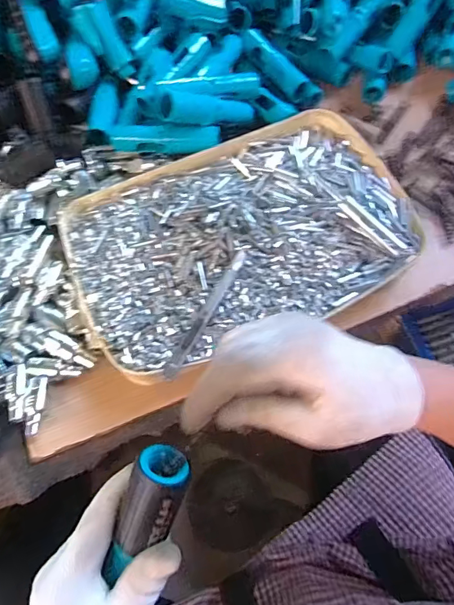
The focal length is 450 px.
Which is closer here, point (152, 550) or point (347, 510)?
point (152, 550)

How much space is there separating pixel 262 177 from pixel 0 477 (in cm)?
39.6

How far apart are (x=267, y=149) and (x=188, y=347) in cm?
25.8

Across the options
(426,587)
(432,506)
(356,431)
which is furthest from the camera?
(432,506)

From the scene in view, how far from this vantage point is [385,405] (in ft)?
0.827

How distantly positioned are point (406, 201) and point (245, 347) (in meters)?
0.293

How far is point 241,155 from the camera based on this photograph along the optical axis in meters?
0.508

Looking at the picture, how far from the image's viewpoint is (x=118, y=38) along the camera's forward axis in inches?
21.25

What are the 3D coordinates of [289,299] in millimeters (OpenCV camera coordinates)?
(58, -2, 416)

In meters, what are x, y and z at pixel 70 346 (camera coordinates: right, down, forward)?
(-0.149, 0.042, 0.425)

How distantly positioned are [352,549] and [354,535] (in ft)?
0.045

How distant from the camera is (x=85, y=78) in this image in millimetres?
523

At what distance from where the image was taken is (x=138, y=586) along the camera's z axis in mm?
257

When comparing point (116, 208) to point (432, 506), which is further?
point (432, 506)

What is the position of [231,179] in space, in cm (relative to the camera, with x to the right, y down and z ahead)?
(0.5, -13.7, 49.7)

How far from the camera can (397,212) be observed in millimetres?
452

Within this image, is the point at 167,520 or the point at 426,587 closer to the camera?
the point at 167,520

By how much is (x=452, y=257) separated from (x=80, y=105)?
459 mm

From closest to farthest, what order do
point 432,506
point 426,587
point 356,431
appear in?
point 356,431, point 426,587, point 432,506

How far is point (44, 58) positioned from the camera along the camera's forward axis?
0.538 m

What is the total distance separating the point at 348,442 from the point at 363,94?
1.687ft

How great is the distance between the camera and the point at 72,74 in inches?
20.23

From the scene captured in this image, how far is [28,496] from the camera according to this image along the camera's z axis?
407mm
